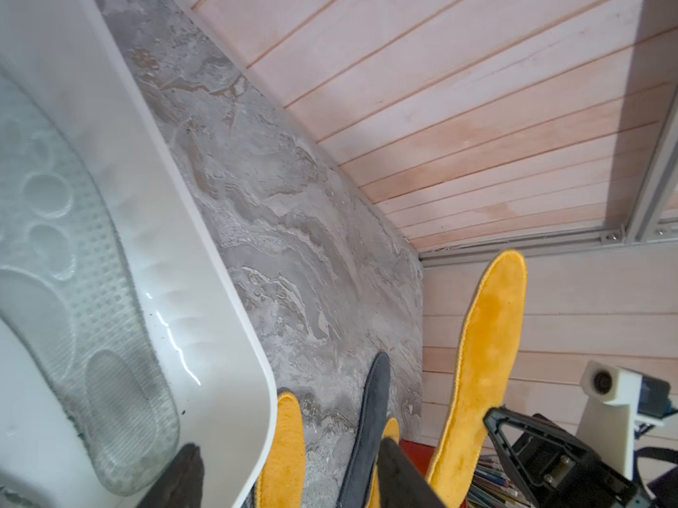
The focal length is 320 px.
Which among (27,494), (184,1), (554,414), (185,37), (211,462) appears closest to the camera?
(27,494)

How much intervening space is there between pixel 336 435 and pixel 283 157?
33.8cm

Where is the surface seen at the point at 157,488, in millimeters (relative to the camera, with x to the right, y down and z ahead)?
(-42, 51, 65)

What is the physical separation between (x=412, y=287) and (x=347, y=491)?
1.327 ft

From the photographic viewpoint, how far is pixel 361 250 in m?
0.53

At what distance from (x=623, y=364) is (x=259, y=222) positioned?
2.282 ft

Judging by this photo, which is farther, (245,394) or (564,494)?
(564,494)

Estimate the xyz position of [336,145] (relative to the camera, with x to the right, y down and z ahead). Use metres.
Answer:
(-0.009, -0.151, 0.494)

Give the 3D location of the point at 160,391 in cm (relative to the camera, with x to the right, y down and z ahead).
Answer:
(-13.1, 9.5, 21.3)

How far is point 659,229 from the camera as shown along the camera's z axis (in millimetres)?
642

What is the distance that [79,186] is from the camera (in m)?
0.18

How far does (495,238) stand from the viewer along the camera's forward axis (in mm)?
766

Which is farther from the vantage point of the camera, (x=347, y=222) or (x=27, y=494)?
(x=347, y=222)

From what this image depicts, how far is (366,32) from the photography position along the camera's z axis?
34.9cm

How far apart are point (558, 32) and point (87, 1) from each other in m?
0.41

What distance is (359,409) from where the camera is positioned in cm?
47.6

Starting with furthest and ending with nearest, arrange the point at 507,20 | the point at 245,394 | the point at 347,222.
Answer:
1. the point at 347,222
2. the point at 507,20
3. the point at 245,394

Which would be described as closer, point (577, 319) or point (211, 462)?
point (211, 462)

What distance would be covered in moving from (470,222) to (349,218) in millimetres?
320

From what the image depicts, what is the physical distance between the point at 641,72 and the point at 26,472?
62.3cm

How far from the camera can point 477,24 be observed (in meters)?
0.35

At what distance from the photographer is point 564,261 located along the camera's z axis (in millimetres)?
724

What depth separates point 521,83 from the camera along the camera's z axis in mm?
414
